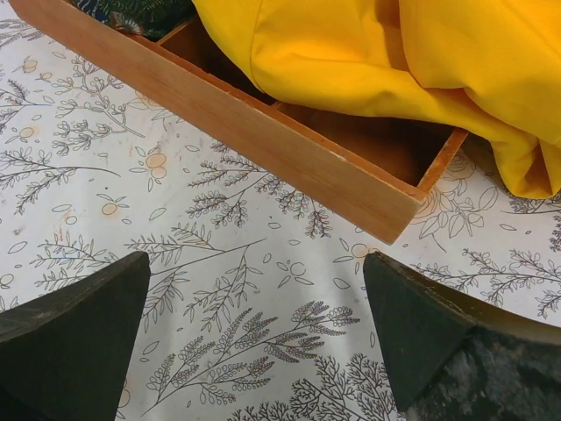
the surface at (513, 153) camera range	0.213 m.
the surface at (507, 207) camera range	0.235 m.
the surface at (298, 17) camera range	0.177 m.
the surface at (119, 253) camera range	0.206 m.
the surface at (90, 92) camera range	0.264 m.
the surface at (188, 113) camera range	0.246 m.
